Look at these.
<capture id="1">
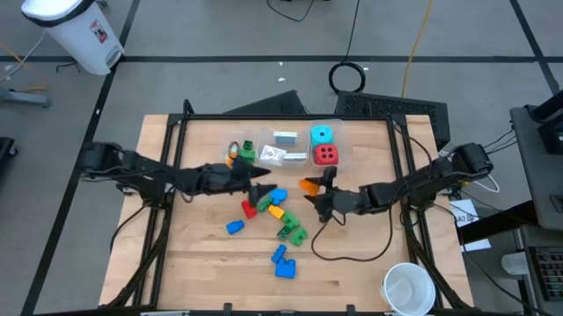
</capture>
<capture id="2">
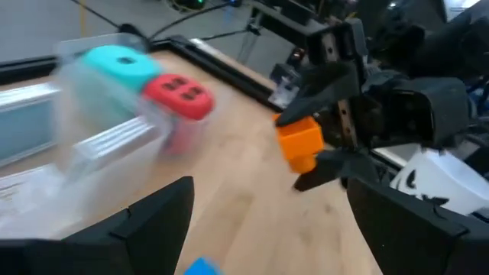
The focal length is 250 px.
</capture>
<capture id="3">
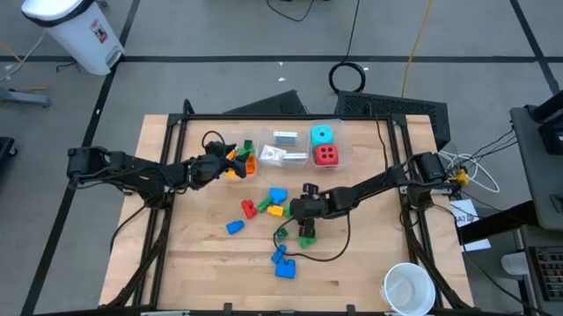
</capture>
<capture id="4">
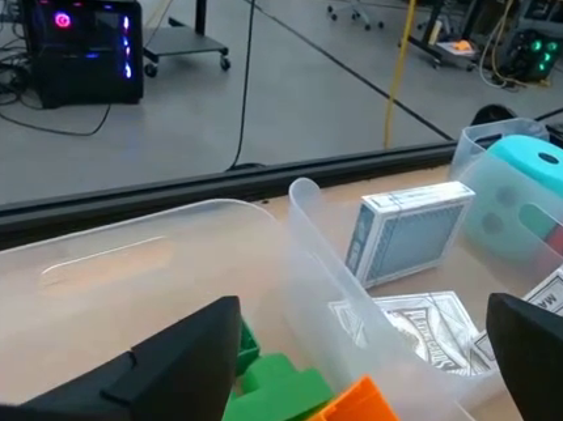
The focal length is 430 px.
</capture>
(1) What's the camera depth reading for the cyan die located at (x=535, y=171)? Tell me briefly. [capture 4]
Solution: About 322 mm from the camera.
